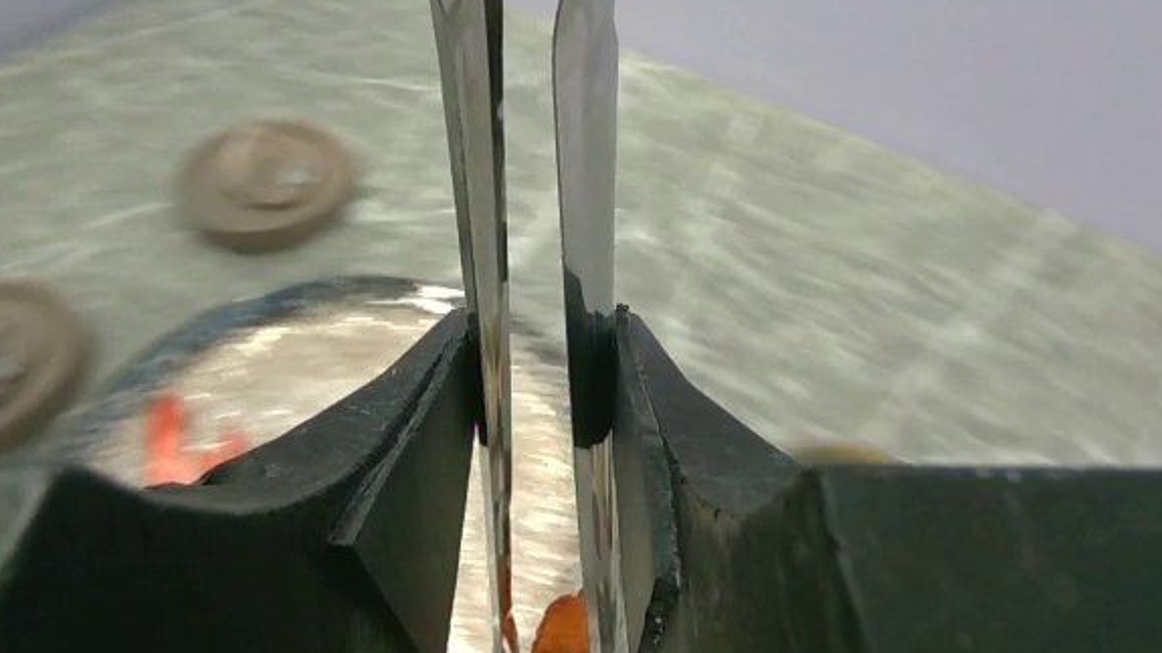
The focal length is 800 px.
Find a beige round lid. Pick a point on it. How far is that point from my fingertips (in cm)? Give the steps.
Where the fingertips would meet: at (542, 331), depth: about 14.9 cm
Beige round lid: at (261, 184), depth: about 52.5 cm
Forward = object depth - fingertip depth = 52.5 - 14.9 = 37.6 cm
Right of the fingertips: about -19.9 cm
Down from the fingertips: about -5.0 cm
Total distance = sqrt(forward^2 + right^2 + down^2) = sqrt(37.6^2 + (-19.9)^2 + (-5.0)^2) = 42.8 cm
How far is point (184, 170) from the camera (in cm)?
53.5
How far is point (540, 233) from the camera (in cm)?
53.3
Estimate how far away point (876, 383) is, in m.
0.462
